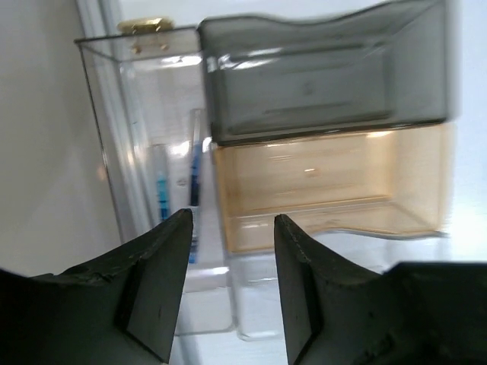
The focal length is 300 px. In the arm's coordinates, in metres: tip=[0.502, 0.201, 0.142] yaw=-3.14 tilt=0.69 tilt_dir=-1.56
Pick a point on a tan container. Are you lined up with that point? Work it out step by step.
Tan container: pixel (327, 182)
Where the gripper would land if lowered vertically: (238, 178)
Error right in the picture ≈ 0.081 m
Error up in the picture ≈ -0.004 m
Picture right, in the arm's axes = (cos(yaw), sin(yaw)) = (cos(-3.14), sin(-3.14)) = (-1.000, -0.002)
Picture up, in the arm's axes = (-sin(yaw), cos(yaw)) = (0.002, -1.000)
Move = error right * picture right + error up * picture up = 0.081 * (-1.000, -0.002) + (-0.004) * (0.002, -1.000) = (-0.081, 0.004) m
Goal = tip + move = (0.502, 0.201) + (-0.081, 0.004) = (0.421, 0.205) m
Distance to move = sqrt((-0.081)^2 + 0.004^2) = 0.081 m
Lined up (within 0.02 m)? 0.081 >= 0.02, so no
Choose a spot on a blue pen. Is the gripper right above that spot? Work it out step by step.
Blue pen: pixel (195, 175)
Where the gripper would land if lowered vertically: (238, 178)
Error right in the picture ≈ -0.039 m
Error up in the picture ≈ 0.002 m
Picture right, in the arm's axes = (cos(yaw), sin(yaw)) = (cos(-3.14), sin(-3.14)) = (-1.000, -0.002)
Picture up, in the arm's axes = (-sin(yaw), cos(yaw)) = (0.002, -1.000)
Move = error right * picture right + error up * picture up = -0.039 * (-1.000, -0.002) + 0.002 * (0.002, -1.000) = (0.039, -0.002) m
Goal = tip + move = (0.502, 0.201) + (0.039, -0.002) = (0.541, 0.199) m
Distance to move = sqrt(0.039^2 + (-0.002)^2) = 0.039 m
Lined up (within 0.02 m)? 0.039 >= 0.02, so no
